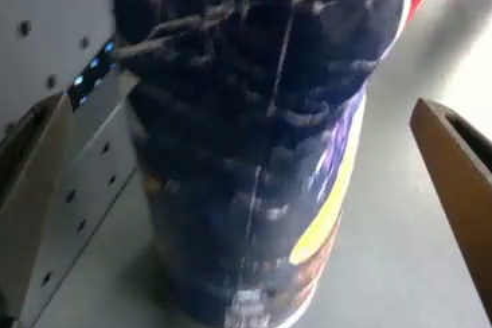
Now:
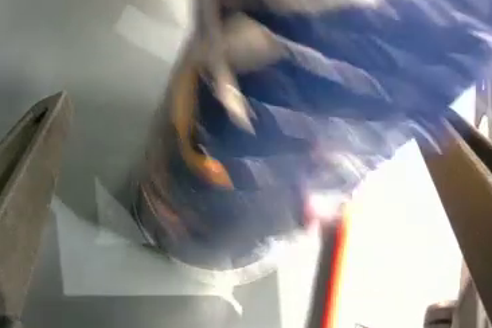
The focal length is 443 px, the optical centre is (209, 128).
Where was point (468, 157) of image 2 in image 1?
on the gripper
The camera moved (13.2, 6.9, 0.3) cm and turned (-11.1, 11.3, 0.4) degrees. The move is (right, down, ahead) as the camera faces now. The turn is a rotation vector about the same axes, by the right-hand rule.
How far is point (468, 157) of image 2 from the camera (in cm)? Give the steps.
In image 1: it moves with the camera, so can't triangulate
Depth ≈ 9.5 cm
